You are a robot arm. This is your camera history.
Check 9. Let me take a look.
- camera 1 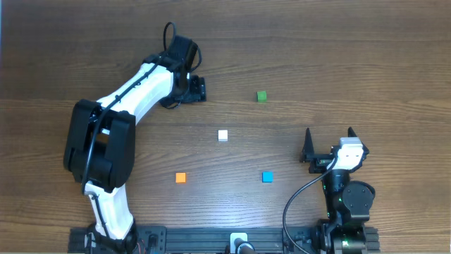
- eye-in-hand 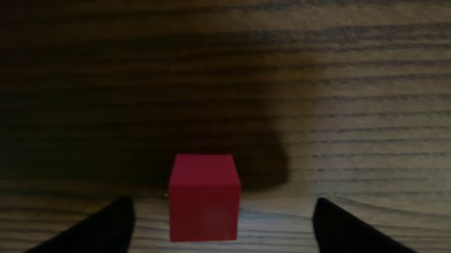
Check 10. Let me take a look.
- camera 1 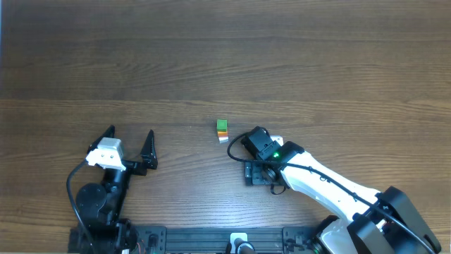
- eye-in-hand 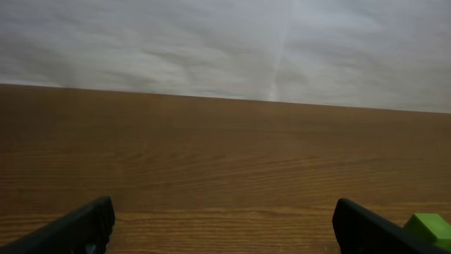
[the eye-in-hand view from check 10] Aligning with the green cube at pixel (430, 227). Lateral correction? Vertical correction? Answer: To aim the arm at the green cube at pixel (430, 227), jog it 19.0 centimetres to the right and 10.0 centimetres down.
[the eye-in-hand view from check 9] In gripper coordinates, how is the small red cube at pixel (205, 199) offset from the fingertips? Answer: The displacement from the fingertips to the small red cube at pixel (205, 199) in the end-effector frame is 0.5 centimetres to the left, 1.8 centimetres up and 1.2 centimetres back.
